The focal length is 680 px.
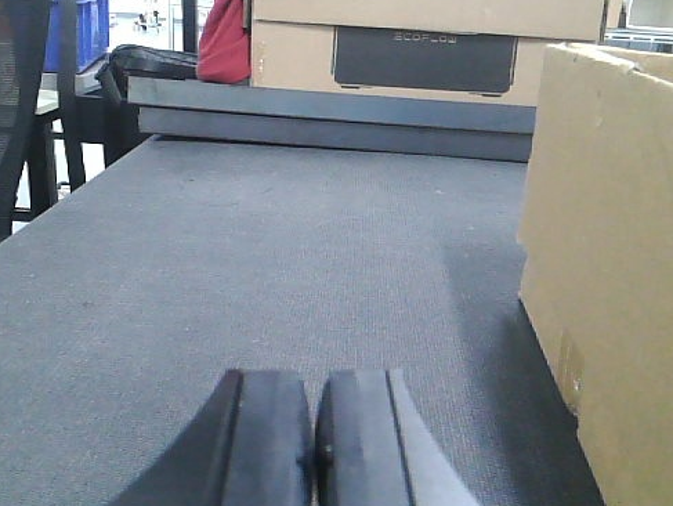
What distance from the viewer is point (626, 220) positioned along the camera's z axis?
31.3 centimetres

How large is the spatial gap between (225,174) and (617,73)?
1.836 ft

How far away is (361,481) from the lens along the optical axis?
3.14 inches

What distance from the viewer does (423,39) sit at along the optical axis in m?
0.94

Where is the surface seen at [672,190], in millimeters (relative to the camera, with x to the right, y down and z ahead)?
(127, -24, 266)

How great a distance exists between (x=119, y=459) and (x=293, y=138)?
68.8 cm

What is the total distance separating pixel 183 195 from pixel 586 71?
1.548 feet

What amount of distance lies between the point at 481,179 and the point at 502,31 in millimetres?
228

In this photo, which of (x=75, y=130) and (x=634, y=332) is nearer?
(x=634, y=332)

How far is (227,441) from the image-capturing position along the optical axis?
0.09 metres

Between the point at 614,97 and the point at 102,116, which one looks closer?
the point at 614,97

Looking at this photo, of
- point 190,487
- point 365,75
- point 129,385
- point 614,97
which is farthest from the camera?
point 365,75

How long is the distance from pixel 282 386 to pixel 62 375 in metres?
0.35

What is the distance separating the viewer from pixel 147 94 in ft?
3.08

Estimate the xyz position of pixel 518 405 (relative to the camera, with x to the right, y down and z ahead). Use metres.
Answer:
(0.107, 0.089, 0.415)

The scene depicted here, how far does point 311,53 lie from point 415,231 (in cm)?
38.2

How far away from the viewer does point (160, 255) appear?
587 millimetres

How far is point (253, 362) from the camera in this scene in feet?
1.43

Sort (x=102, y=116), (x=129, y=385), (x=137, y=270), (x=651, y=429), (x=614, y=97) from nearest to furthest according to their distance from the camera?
(x=651, y=429), (x=614, y=97), (x=129, y=385), (x=137, y=270), (x=102, y=116)

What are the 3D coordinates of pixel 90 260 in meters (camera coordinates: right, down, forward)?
(-0.207, 0.007, 0.568)

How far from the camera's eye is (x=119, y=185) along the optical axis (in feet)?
2.50

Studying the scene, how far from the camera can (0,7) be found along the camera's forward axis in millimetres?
956

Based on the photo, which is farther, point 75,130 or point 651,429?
point 75,130
